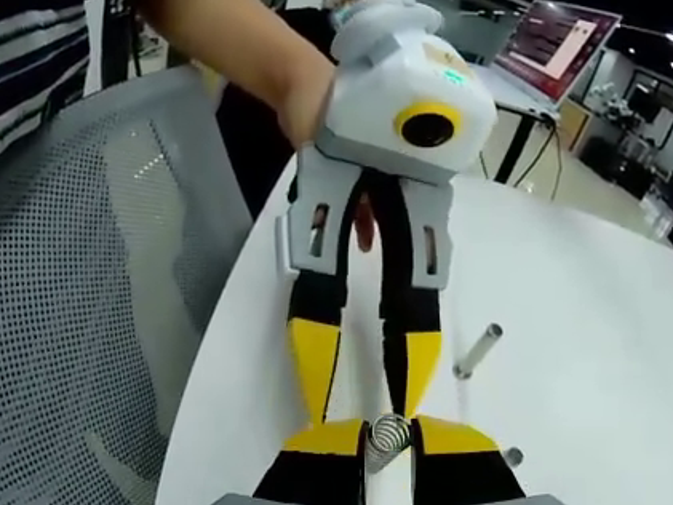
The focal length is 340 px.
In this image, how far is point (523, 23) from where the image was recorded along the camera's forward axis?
1.915 feet

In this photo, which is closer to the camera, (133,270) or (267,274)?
(133,270)

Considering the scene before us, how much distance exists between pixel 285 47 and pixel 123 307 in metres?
0.207

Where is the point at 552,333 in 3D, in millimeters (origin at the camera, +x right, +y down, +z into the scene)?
(218, 81, 287)

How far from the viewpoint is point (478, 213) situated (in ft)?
1.458

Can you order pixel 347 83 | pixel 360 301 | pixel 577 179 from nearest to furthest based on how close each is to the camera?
pixel 347 83
pixel 360 301
pixel 577 179

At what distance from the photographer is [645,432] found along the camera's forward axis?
0.193 metres

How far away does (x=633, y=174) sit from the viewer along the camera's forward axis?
3.257 meters

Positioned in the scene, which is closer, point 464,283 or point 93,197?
point 93,197

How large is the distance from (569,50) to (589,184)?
3695 millimetres

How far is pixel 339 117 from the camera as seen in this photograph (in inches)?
5.30

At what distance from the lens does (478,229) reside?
16.16 inches

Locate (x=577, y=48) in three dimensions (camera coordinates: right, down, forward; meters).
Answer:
(0.409, -0.377, 0.405)

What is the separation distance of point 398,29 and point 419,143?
0.172 ft

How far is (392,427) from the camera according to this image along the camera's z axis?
0.114m

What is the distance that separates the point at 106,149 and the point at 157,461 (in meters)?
0.217

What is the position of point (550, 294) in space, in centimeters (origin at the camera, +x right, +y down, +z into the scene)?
(24.7, 4.7, 33.4)

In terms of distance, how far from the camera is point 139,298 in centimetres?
21.1

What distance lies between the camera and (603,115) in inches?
129.40

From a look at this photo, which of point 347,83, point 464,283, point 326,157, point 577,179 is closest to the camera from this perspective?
point 347,83

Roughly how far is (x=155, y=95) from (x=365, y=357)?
0.259m

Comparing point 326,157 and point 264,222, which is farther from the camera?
point 264,222
